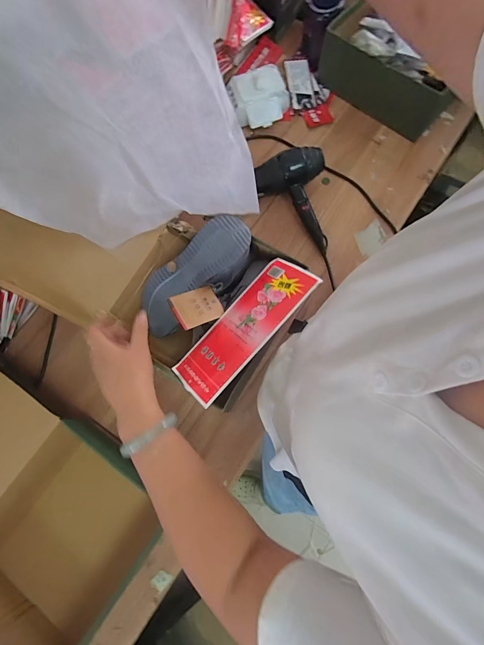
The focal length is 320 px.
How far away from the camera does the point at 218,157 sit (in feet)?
1.415

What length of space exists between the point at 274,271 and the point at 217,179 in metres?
0.203

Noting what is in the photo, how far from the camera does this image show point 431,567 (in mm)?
167

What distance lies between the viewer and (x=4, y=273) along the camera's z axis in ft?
1.866

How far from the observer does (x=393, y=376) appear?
21.3cm

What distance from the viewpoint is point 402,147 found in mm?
842

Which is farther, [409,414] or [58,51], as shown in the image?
[58,51]

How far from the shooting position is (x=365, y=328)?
0.827 ft

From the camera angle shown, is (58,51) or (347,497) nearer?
(347,497)

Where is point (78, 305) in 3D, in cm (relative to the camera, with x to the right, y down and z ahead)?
(-31.3, -3.3, 62.4)

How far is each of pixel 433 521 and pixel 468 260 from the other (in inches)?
6.01

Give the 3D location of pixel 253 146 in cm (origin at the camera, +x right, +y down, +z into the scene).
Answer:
(3.0, -46.6, 86.9)

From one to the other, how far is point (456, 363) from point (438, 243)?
0.296 ft

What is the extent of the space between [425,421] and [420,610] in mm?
98

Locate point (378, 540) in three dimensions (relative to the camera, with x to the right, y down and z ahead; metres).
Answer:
(0.083, 0.132, 0.192)

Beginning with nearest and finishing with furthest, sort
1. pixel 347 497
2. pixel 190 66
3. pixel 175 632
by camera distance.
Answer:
pixel 347 497
pixel 190 66
pixel 175 632

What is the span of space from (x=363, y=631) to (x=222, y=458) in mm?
453

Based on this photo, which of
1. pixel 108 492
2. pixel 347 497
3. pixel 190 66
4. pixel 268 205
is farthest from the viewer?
pixel 268 205

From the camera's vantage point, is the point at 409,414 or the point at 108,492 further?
the point at 108,492

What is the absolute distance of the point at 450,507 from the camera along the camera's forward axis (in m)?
0.166

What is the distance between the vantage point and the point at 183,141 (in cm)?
40.3

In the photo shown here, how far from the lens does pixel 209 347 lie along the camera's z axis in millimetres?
594

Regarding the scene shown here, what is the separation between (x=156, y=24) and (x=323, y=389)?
30.8 cm
